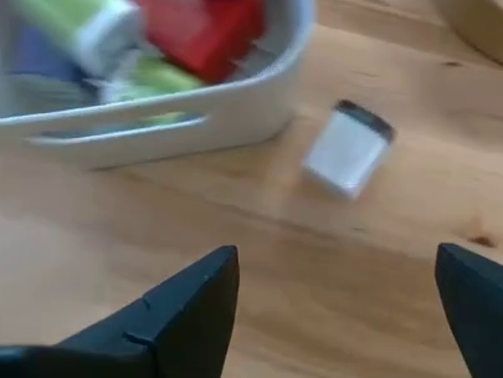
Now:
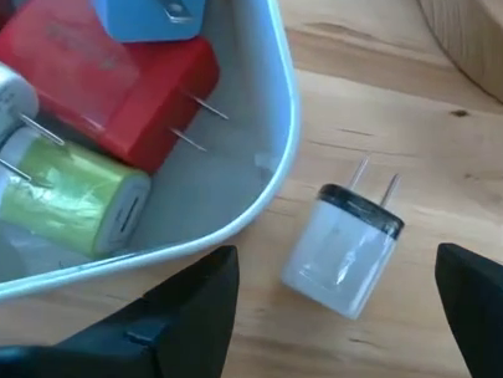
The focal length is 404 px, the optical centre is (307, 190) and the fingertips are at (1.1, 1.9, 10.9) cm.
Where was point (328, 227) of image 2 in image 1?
[337, 127]
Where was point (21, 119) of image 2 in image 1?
[134, 41]
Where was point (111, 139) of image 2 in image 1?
[188, 57]
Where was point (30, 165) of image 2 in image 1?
[135, 71]
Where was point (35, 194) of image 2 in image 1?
[136, 90]
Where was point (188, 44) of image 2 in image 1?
out of view
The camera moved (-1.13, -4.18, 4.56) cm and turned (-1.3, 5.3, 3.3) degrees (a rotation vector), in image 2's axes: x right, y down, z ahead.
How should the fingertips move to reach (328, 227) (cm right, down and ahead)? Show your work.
Match in image 1: (337, 127)
Lens distortion: small
With the camera's turn undone = (337, 127) rotated by (1.3, -5.3, -3.3) degrees = (296, 117)
Parallax in y = 117 - 227 = -110 px
Pixels from centre = 117 - 190 = -73 px
Depth = (focal length * move down - pixels from centre * move ahead) / parallax = (404 * (-4.18) - (-73) * 4.56) / (-110) = (-1688.72 - (-332.88)) / (-110) = -1355.84 / (-110) = 12.3 cm
Right of the camera = (x - centre x) * depth / focal length = (328 - 307) * 12.3 / 404 = 0.6 cm
Down from the camera = (y - centre y) * depth / focal length = (227 - 190) * 12.3 / 404 = 1.1 cm
Offset = (right, down, depth) - fingertips = (0.6, 1.1, 12.3) - (1.1, 1.9, 10.9) = (-0.5, -0.8, 1.4) cm
Would the fingertips close on that exact spot? no
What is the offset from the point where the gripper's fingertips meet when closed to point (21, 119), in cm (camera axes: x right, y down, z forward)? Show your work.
Match in image 1: (134, 41)
Lens distortion: small
With the camera's turn undone = (134, 41) rotated by (1.3, -5.3, -3.3) degrees = (77, 35)
Parallax in y = 35 - 119 = -84 px
Pixels from centre = 35 - 190 = -155 px
Depth = (focal length * move down - pixels from centre * move ahead) / parallax = (404 * (-4.18) - (-155) * 4.56) / (-84) = (-1688.72 - (-706.8)) / (-84) = -981.92 / (-84) = 11.7 cm
Right of the camera = (x - centre x) * depth / focal length = (21 - 307) * 11.7 / 404 = -8.3 cm
Down from the camera = (y - centre y) * depth / focal length = (119 - 190) * 11.7 / 404 = -2.1 cm
Offset = (right, down, depth) - fingertips = (-8.3, -2.1, 11.7) - (1.1, 1.9, 10.9) = (-9.4, -4.0, 0.8) cm
Would the fingertips close on that exact spot? no
